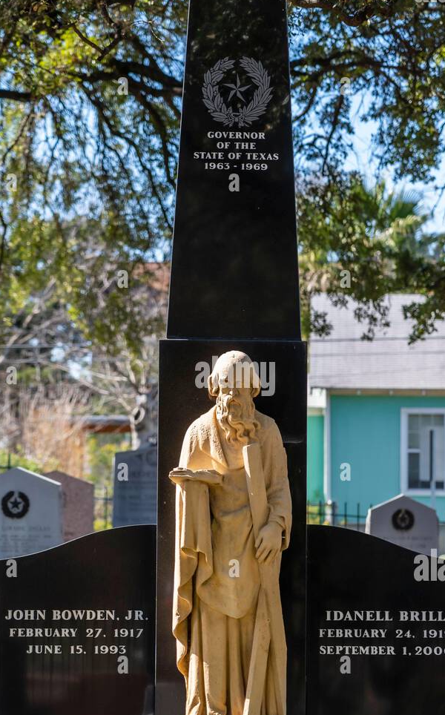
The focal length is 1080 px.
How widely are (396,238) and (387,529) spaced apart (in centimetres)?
1270

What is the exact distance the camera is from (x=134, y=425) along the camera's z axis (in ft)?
84.3

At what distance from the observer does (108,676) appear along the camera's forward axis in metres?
6.14

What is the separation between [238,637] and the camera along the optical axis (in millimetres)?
5880

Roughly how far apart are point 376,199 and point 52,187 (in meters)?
4.77

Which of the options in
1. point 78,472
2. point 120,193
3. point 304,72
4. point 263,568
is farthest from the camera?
point 78,472

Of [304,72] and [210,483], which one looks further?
[304,72]

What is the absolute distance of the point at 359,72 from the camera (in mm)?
12265

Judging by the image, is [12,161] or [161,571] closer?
[161,571]

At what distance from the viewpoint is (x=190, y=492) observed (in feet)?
19.3

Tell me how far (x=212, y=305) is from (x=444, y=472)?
693 inches

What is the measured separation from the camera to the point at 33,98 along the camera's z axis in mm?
12642

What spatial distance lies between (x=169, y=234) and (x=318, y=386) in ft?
29.7

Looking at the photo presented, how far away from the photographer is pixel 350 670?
612cm

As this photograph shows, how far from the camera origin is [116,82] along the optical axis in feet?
42.8

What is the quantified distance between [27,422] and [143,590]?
22.0 metres

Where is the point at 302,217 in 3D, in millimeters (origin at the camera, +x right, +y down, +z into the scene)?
(1005, -1758, 13726)

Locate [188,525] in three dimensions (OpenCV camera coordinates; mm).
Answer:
(-184, 915, 5859)

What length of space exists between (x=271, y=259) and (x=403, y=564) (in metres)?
1.94

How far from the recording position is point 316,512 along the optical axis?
22.2 metres

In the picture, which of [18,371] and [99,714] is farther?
[18,371]

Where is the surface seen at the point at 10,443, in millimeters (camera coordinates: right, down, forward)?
(-5625, 2278, 28724)

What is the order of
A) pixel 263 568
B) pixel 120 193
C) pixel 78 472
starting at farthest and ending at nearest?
pixel 78 472 > pixel 120 193 > pixel 263 568
